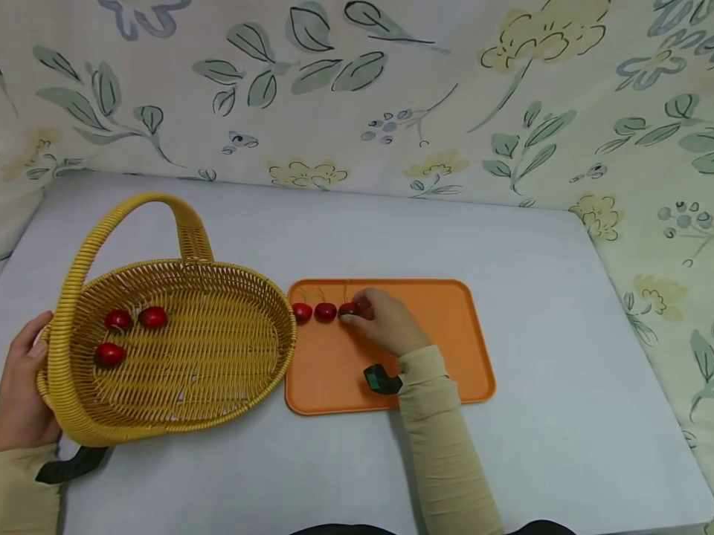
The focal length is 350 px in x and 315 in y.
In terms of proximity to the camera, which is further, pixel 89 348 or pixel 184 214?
pixel 89 348

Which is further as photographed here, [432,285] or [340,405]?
[432,285]

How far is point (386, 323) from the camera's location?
1.465 ft

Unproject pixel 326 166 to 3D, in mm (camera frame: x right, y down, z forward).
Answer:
(-50, -189, 588)

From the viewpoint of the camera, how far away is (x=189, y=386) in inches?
17.79

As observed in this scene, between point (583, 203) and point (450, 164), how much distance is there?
0.36 metres

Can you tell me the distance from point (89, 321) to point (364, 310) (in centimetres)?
35.4

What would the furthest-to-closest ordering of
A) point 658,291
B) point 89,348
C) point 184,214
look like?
point 658,291 > point 89,348 > point 184,214

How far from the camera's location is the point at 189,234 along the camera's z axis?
42.0 centimetres

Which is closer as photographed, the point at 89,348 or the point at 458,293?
the point at 89,348

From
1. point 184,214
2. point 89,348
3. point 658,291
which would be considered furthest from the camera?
point 658,291

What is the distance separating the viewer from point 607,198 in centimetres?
68.3

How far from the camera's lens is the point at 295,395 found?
0.46m

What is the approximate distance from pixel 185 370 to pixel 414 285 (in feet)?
1.18

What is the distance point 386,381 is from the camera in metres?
0.43

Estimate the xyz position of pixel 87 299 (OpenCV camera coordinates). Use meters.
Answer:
(-0.329, 0.044, 0.436)

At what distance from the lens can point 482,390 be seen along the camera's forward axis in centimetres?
50.0

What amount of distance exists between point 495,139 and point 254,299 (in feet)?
1.52

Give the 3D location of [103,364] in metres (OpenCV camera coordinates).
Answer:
(-0.313, 0.133, 0.439)

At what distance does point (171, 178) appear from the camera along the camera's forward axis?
63.9 centimetres

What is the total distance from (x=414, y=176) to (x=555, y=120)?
234mm

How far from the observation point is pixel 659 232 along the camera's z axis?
57.8 centimetres

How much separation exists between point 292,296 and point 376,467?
0.915ft
